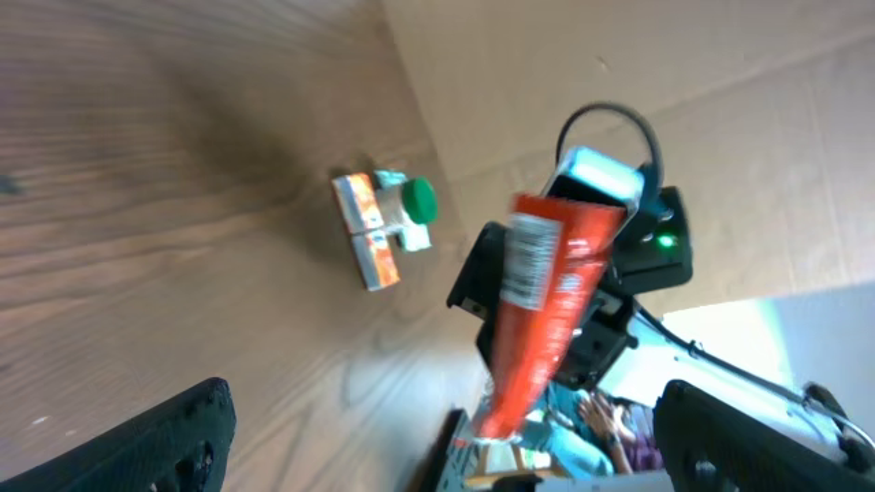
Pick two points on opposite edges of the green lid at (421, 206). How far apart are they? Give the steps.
True size ≈ 6.1 cm
Edges: (412, 179), (427, 223)
Size in pixels = √((427 − 412)² + (223 − 179)²) = 46 px
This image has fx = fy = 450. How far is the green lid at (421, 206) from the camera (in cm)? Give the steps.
Distance = focal length × true size / size in pixels = 450 × 6.1 / 46 = 59.7 cm
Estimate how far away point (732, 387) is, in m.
0.339
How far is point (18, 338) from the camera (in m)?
0.253
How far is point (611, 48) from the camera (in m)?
0.795
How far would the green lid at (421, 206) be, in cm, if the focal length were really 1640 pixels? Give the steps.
Distance = focal length × true size / size in pixels = 1640 × 6.1 / 46 = 217.5 cm
